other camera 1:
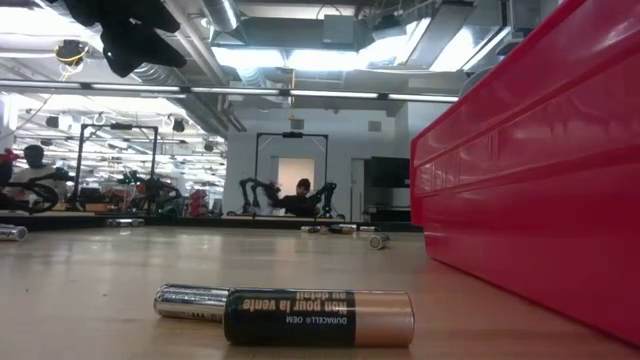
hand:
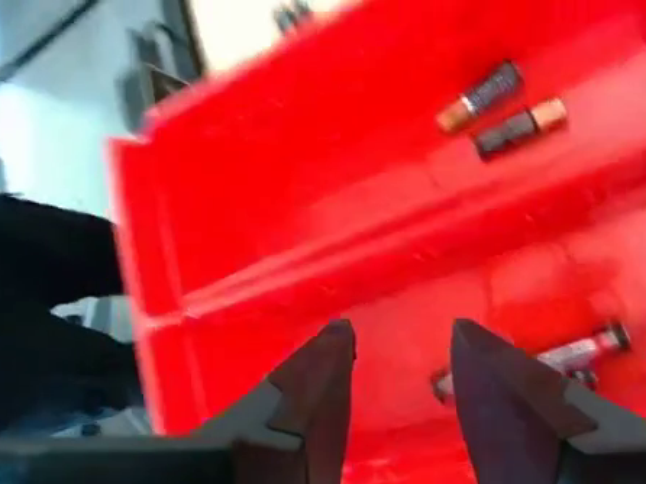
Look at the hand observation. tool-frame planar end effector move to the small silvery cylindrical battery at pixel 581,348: right by 9.5cm, then down by 6.4cm
